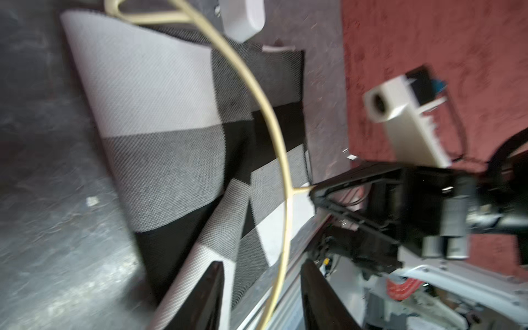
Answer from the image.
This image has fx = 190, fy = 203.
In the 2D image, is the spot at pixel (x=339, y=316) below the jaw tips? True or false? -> true
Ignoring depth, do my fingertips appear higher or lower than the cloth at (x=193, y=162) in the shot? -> lower
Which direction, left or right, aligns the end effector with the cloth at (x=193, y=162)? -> left
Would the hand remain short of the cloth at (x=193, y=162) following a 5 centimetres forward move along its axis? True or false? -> true
